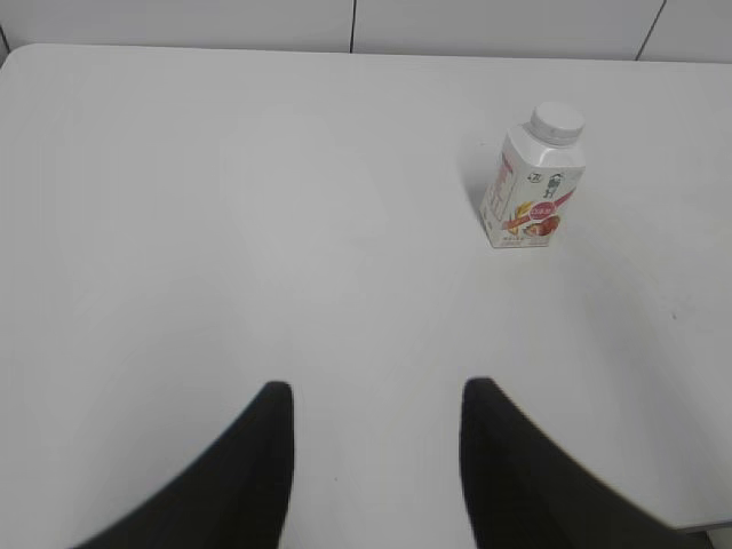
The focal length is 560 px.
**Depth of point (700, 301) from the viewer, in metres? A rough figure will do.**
Approx. 0.48 metres.

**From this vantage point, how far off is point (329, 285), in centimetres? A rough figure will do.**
Approx. 45 centimetres.

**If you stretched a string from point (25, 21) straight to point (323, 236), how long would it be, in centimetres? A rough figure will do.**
Approx. 44 centimetres.

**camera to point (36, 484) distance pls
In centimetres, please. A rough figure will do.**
Approx. 33 centimetres.

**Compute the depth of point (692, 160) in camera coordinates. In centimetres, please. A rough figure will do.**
Approx. 61 centimetres.

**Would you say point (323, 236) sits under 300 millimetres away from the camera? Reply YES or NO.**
NO.

